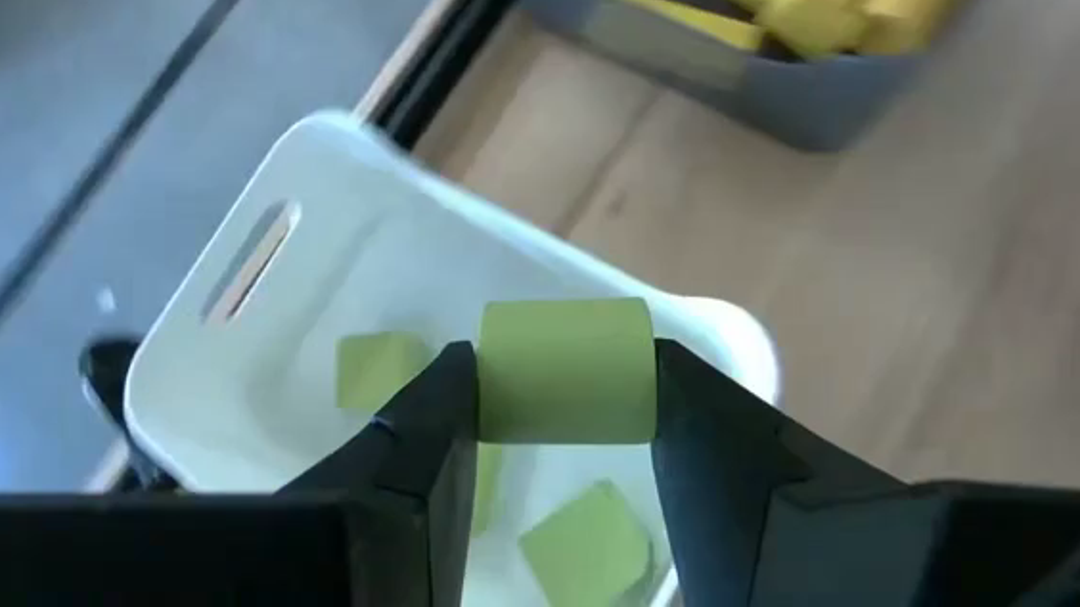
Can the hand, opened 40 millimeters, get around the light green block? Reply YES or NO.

YES

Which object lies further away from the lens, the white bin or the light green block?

The white bin is the more distant one.

